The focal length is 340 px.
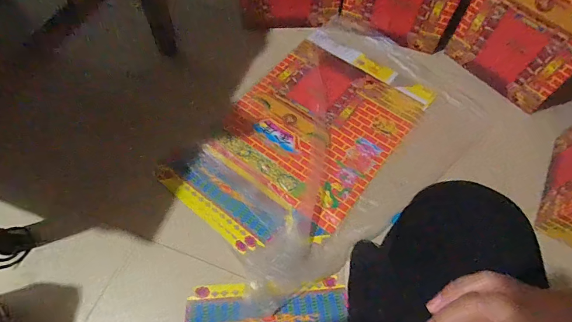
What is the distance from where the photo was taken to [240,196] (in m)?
0.853

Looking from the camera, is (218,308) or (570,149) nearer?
(218,308)

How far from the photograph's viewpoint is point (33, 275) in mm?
776

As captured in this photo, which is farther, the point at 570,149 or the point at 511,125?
the point at 511,125

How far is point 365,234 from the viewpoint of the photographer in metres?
0.808

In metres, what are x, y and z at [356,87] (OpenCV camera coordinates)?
(0.213, -0.223, 1.040)

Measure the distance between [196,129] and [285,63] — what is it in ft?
1.182

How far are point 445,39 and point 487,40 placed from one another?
0.121 meters

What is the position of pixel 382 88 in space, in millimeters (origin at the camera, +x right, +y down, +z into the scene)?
(291, -217, 1037)

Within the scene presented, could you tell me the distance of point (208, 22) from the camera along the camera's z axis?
1034mm

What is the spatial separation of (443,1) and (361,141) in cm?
46.4

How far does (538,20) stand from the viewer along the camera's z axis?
0.868 metres

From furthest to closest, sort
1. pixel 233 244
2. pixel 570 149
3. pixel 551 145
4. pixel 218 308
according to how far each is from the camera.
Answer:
pixel 551 145, pixel 570 149, pixel 233 244, pixel 218 308

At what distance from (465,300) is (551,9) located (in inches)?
36.44

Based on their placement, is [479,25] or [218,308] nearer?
[218,308]

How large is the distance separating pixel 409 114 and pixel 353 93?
0.173 meters

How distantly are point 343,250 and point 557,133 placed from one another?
0.721 metres

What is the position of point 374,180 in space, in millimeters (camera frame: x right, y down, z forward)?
(229, 51, 891)

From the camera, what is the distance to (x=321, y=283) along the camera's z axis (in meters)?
0.763

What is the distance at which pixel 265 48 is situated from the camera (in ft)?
3.780

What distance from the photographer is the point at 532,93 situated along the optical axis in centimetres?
97.9

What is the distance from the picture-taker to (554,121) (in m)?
0.979

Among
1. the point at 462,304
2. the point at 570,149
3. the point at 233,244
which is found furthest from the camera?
the point at 570,149
